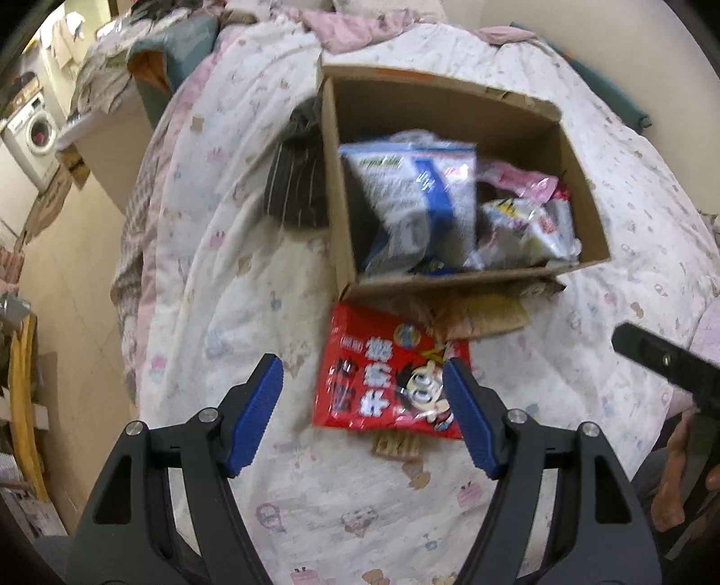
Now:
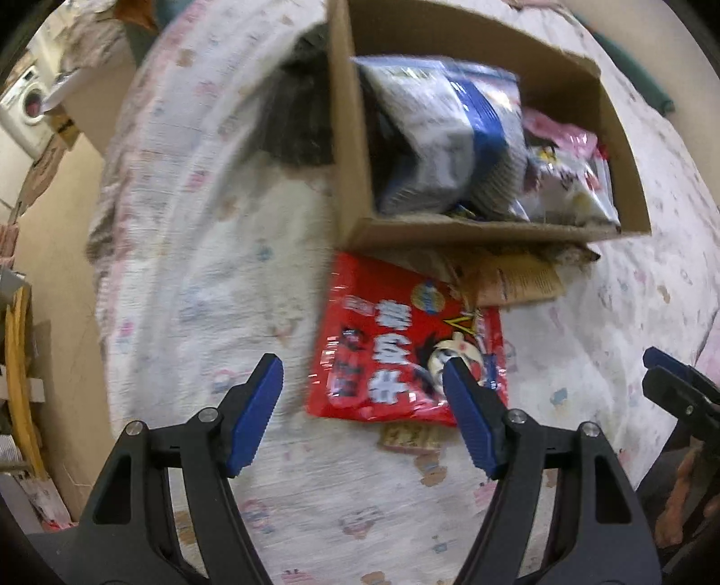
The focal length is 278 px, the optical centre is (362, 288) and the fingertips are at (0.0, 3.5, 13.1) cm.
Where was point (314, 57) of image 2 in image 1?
[308, 133]
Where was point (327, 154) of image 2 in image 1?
[323, 217]
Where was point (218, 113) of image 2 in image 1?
[229, 179]
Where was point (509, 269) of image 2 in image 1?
[475, 308]
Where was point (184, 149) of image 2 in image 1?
[202, 211]
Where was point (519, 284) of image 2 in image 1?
[485, 319]
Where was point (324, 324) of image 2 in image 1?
[324, 358]
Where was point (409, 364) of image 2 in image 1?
[391, 386]
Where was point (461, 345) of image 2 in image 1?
[434, 371]
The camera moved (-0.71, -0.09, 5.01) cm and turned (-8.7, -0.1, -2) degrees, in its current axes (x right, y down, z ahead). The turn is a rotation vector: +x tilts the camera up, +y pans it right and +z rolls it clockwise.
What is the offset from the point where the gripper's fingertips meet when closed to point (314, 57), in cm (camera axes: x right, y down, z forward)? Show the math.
In image 1: (308, 133)
Lens distortion: too large to triangulate
Estimated depth ≈ 17.6 cm
Right of the camera ≈ -4.1 cm
Down from the camera ≈ -20.0 cm
From the fingertips = (right, down, depth) - fingertips = (-4.1, -20.0, 17.6) - (0.0, 3.5, 13.1) = (-4.1, -23.5, 4.5) cm
Would the fingertips close on that exact spot? no
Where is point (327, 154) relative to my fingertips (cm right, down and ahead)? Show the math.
In image 1: (323, 217)
Lens distortion: too large to triangulate
Estimated depth ≈ 21.3 cm
Right of the camera ≈ -2.9 cm
Down from the camera ≈ -11.3 cm
From the fingertips = (right, down, depth) - fingertips = (-2.9, -11.3, 21.3) - (0.0, 3.5, 13.1) = (-2.9, -14.8, 8.2) cm
Would the fingertips close on that exact spot? no
